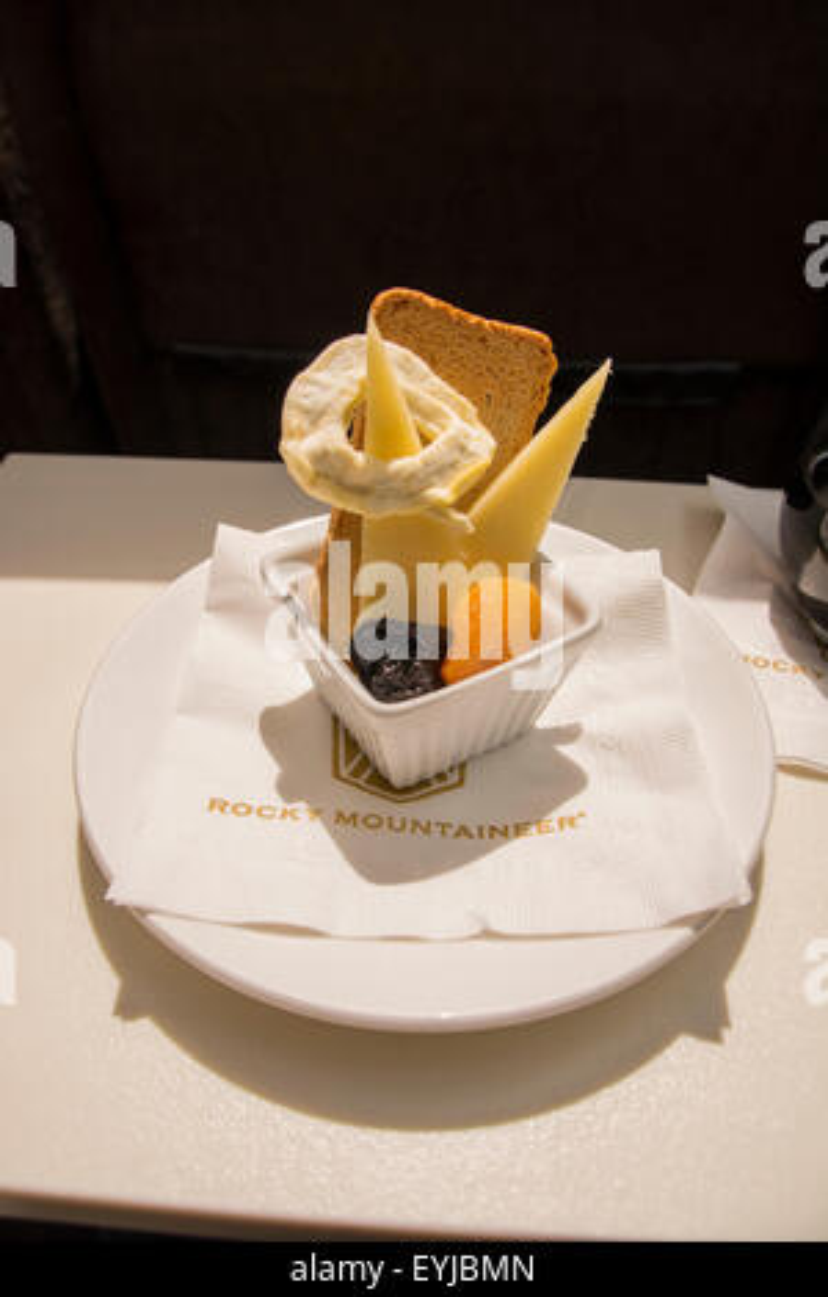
[request] Please compute the straight-line distance between the white round plate at pixel <407, 967> and the white paper napkin at pixel <465, 826>. Reply in plain English.
[reply] A string stretched from the white round plate at pixel <407, 967> to the white paper napkin at pixel <465, 826> would measure 1.6 in.
[request] How far is the white round plate at pixel <407, 967> from me, looking through this camera? Reply in plain English.
[reply] In this image, the depth of the white round plate at pixel <407, 967> is roughly 8.9 in.
[request] How wide does the white round plate at pixel <407, 967> measure? Reply in plain English.
[reply] The span of the white round plate at pixel <407, 967> from edge to edge is 5.6 in.
[request] Does the square white ramekin at pixel <431, 713> have a width larger than 4 in? True or false?
[reply] False
[request] Looking at the picture, what's the actual width of the white paper napkin at pixel <465, 826>? Reply in plain English.
[reply] The real width of the white paper napkin at pixel <465, 826> is roughly 5.3 in.
[request] i need the depth for the square white ramekin at pixel <431, 713>
Reply in plain English.
[reply] The square white ramekin at pixel <431, 713> is at a depth of 9.4 in.
